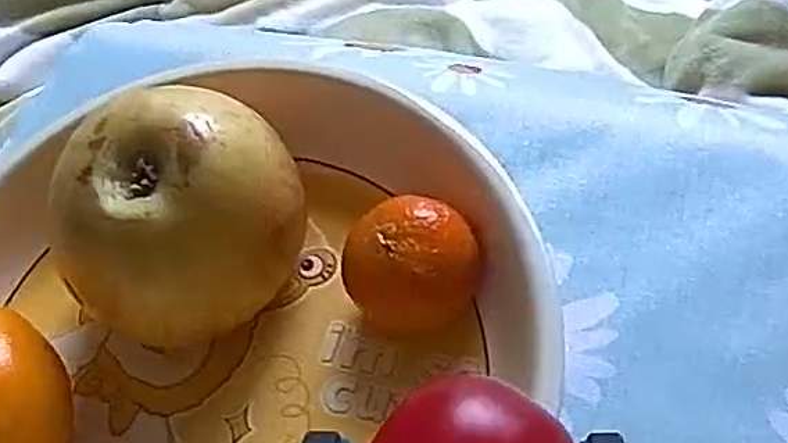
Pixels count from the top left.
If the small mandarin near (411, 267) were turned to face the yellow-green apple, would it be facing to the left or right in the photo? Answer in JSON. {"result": "left"}
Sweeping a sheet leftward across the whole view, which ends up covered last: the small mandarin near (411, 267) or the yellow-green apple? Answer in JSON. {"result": "the yellow-green apple"}
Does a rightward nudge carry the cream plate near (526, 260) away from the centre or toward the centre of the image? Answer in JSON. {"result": "away from the centre"}
